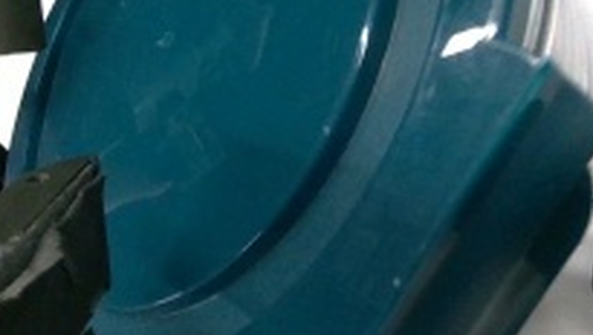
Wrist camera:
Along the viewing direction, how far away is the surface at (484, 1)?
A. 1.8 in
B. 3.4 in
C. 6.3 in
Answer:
B
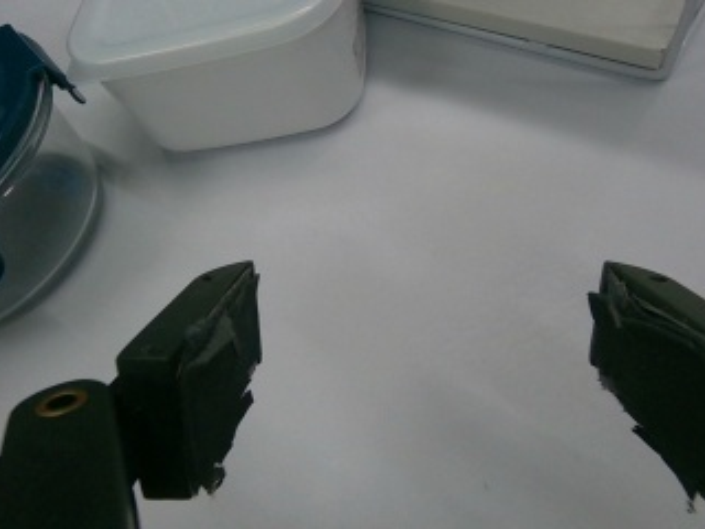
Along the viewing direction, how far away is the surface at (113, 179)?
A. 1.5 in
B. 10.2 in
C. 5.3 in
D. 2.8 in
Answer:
B
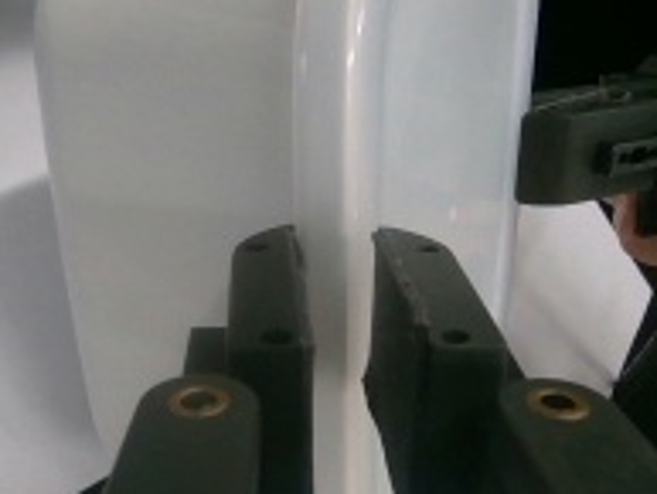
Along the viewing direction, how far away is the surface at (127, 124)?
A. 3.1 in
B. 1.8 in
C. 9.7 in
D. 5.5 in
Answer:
D
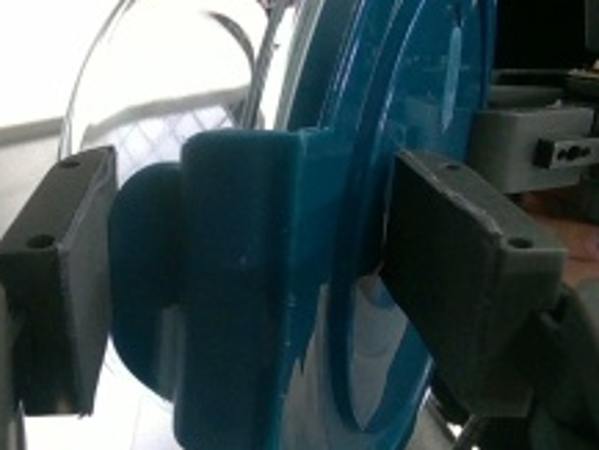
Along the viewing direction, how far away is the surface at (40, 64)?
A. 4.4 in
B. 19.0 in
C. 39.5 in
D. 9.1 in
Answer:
B
